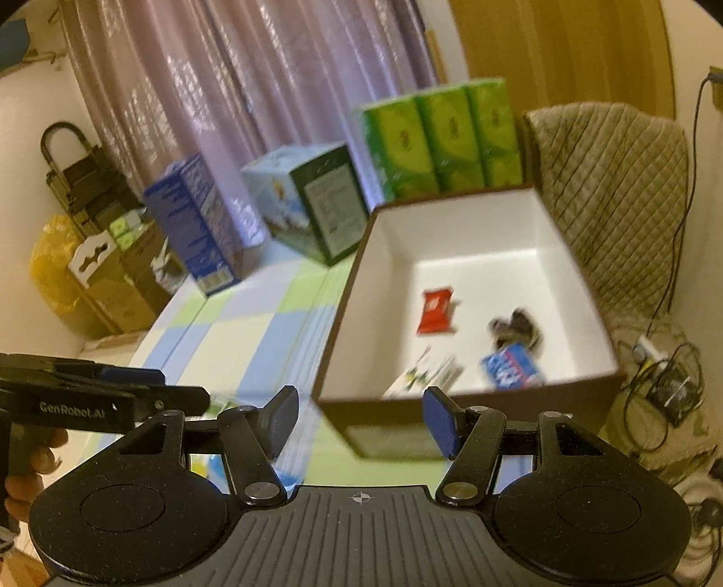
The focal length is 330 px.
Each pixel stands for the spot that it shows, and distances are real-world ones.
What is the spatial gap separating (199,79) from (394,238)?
1.442m

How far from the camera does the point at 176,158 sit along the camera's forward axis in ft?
4.882

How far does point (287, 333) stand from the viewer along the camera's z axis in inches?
20.80

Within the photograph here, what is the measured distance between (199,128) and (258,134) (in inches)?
13.45

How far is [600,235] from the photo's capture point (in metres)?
0.581

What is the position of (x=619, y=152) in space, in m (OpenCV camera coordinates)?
(0.517, -0.322, 0.471)

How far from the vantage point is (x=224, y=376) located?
0.498 metres

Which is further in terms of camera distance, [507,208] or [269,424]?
[507,208]

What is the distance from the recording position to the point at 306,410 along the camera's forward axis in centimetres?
40.6

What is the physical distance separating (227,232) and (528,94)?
28.05 inches

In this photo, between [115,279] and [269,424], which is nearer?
[269,424]

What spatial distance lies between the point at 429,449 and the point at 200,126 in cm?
173.1

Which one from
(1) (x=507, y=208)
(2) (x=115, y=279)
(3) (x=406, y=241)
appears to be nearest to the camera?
(1) (x=507, y=208)

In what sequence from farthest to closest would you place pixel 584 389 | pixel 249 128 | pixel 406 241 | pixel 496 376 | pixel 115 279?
pixel 249 128 → pixel 115 279 → pixel 406 241 → pixel 496 376 → pixel 584 389

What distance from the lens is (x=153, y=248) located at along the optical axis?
125.6cm

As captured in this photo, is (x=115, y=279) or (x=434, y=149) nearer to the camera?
(x=434, y=149)

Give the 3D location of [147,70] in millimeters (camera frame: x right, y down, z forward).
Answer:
(-1080, -1232, 1119)

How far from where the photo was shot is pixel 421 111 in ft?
1.430

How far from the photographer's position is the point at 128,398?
5.29 inches

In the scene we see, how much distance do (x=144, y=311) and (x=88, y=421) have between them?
4.378 feet

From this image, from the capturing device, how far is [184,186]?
54.7cm

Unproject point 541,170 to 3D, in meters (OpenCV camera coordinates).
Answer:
(0.340, -0.269, 0.532)

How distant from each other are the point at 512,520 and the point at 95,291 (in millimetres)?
1602
